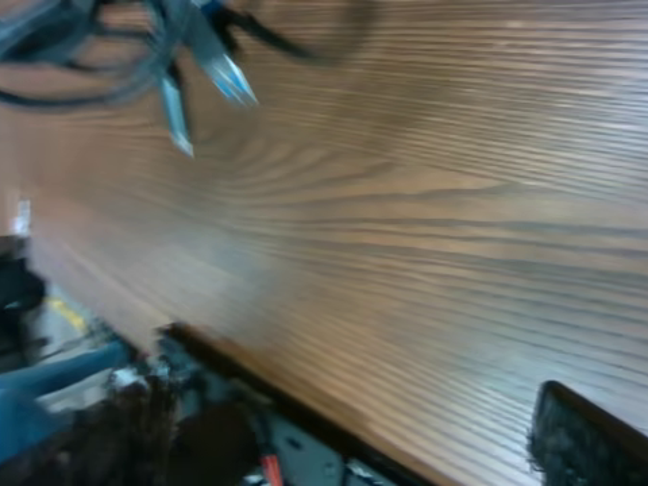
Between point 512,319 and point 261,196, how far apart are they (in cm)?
20.9

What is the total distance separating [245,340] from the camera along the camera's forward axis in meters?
0.395

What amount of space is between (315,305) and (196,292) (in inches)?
6.08

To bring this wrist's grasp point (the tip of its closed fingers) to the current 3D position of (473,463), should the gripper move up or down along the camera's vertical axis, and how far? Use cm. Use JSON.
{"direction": "down", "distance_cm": 10.3}

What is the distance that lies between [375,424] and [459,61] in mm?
246

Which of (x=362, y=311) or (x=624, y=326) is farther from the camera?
(x=362, y=311)

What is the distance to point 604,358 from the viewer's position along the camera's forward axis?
20.8cm

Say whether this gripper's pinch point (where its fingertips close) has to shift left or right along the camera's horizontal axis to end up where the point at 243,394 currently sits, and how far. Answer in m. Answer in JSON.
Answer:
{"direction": "left", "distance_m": 0.072}

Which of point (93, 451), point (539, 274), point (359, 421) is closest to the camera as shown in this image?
point (93, 451)

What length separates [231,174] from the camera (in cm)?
37.3

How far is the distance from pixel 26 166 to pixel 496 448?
0.728 m

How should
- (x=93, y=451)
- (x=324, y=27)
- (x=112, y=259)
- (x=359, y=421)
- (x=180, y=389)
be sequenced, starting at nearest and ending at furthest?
1. (x=93, y=451)
2. (x=324, y=27)
3. (x=359, y=421)
4. (x=180, y=389)
5. (x=112, y=259)

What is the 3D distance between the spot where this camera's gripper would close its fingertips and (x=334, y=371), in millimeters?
245

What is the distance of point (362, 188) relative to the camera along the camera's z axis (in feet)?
0.948

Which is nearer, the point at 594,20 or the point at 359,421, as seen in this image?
the point at 594,20

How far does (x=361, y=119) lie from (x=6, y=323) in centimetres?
394.6

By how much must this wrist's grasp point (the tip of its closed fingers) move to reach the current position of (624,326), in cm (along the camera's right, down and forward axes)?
(13.8, 0.6, 10.6)

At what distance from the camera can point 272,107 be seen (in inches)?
13.01

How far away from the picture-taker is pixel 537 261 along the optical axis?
222 mm

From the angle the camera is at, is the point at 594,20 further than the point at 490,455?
No

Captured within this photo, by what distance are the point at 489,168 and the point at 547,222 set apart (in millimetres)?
42

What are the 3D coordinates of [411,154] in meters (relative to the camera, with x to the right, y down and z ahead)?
(0.053, -0.054, 0.262)

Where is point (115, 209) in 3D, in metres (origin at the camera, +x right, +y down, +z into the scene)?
(-0.236, -0.038, 0.517)

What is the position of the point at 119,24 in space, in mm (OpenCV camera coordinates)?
(-205, -220, 454)

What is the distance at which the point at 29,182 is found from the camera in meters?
0.681

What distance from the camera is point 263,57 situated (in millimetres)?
329

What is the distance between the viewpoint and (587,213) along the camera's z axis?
8.01 inches
